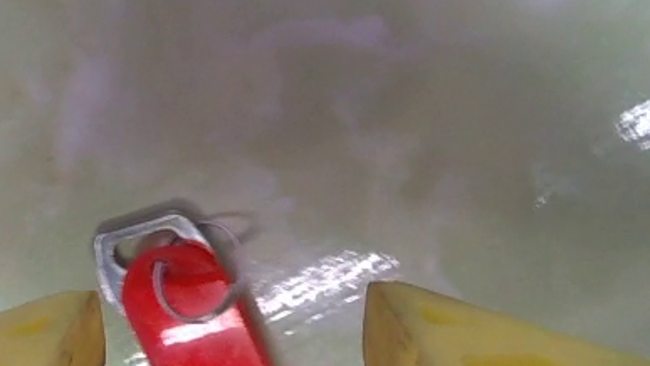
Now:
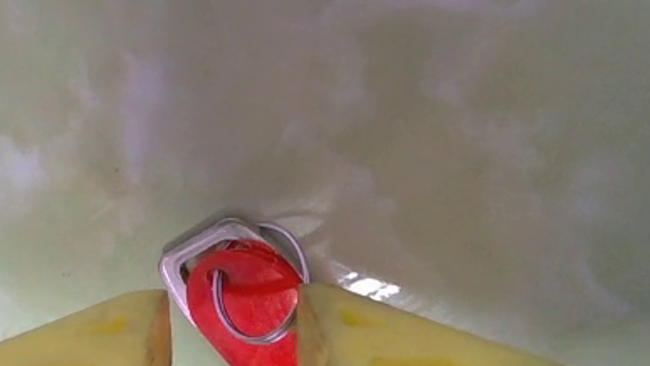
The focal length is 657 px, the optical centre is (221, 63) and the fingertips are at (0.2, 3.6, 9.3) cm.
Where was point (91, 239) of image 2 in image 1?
[16, 222]
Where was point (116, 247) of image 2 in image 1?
[40, 231]
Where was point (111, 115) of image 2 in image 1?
[55, 108]
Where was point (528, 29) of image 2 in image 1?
[410, 69]
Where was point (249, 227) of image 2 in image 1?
[190, 220]
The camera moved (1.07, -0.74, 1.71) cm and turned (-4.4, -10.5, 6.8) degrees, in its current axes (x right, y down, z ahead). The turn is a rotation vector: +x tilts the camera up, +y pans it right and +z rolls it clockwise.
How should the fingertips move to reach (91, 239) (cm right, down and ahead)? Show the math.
In image 1: (16, 222)
Lens distortion: small
With the camera's turn undone = (16, 222) rotated by (4.4, 10.5, -6.8) degrees = (160, 180)
Parallax in x = 160 - 91 = 69 px
Pixels from centre = 160 - 221 = -61 px
Depth = (focal length * move right - pixels from centre * move ahead) / parallax = (657 * 1.07 - (-61) * 1.71) / 69 = (702.99 - (-104.31)) / 69 = 807.3 / 69 = 11.7 cm
Right of the camera = (x - centre x) * depth / focal length = (91 - 221) * 11.7 / 657 = -2.3 cm
Down from the camera = (y - centre y) * depth / focal length = (239 - 63) * 11.7 / 657 = 3.1 cm
Offset = (right, down, depth) - fingertips = (-2.3, 3.1, 11.7) - (0.2, 3.6, 9.3) = (-2.5, -0.5, 2.4) cm
Is that point where the fingertips would close? no
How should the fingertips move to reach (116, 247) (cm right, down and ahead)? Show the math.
In image 1: (40, 231)
Lens distortion: small
With the camera's turn undone = (40, 231) rotated by (4.4, 10.5, -6.8) degrees = (183, 186)
Parallax in x = 183 - 116 = 67 px
Pixels from centre = 183 - 221 = -38 px
Depth = (focal length * move right - pixels from centre * move ahead) / parallax = (657 * 1.07 - (-38) * 1.71) / 67 = (702.99 - (-64.98)) / 67 = 767.97 / 67 = 11.5 cm
Right of the camera = (x - centre x) * depth / focal length = (116 - 221) * 11.5 / 657 = -1.8 cm
Down from the camera = (y - centre y) * depth / focal length = (247 - 63) * 11.5 / 657 = 3.2 cm
Offset = (right, down, depth) - fingertips = (-1.8, 3.2, 11.5) - (0.2, 3.6, 9.3) = (-2.0, -0.4, 2.2) cm
Is that point where the fingertips would close? no
